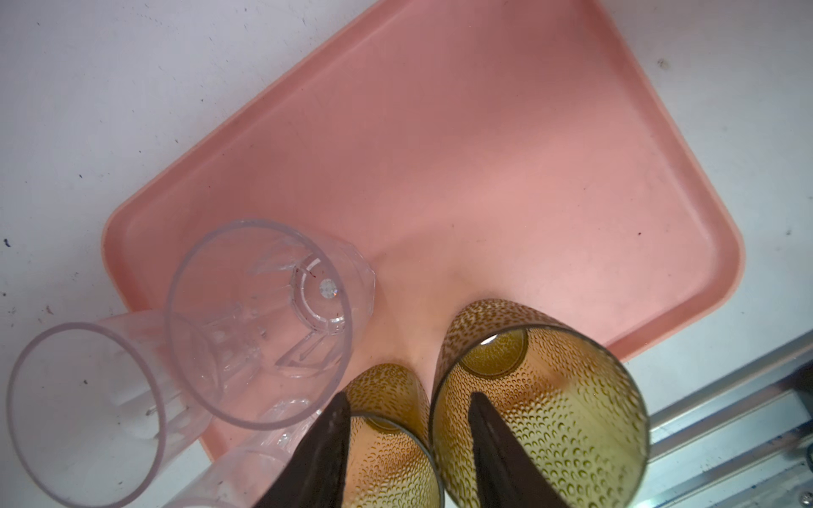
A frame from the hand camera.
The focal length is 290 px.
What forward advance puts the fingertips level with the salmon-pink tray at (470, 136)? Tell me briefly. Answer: Approximately 14.3 cm.
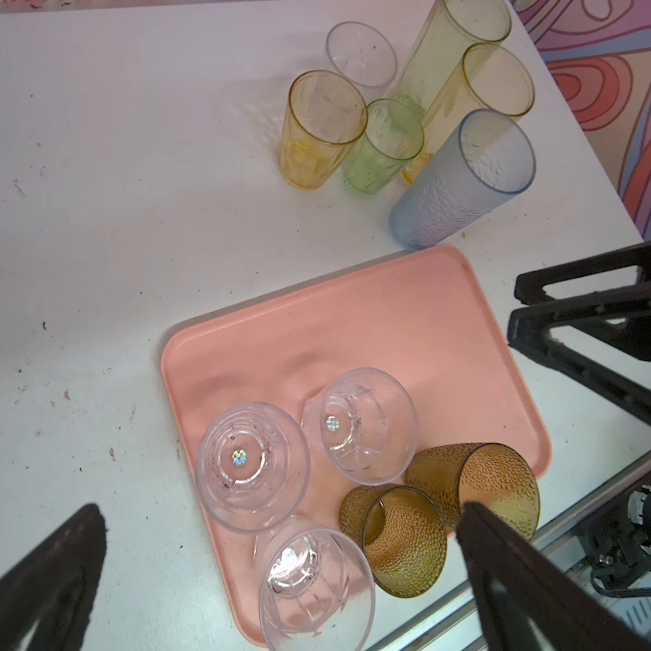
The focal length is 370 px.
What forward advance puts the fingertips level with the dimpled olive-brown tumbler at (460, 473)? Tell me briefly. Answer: Approximately 13.9 cm.
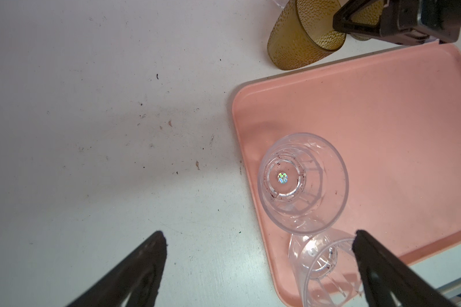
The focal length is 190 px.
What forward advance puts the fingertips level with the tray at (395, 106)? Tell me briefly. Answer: Approximately 21.6 cm.
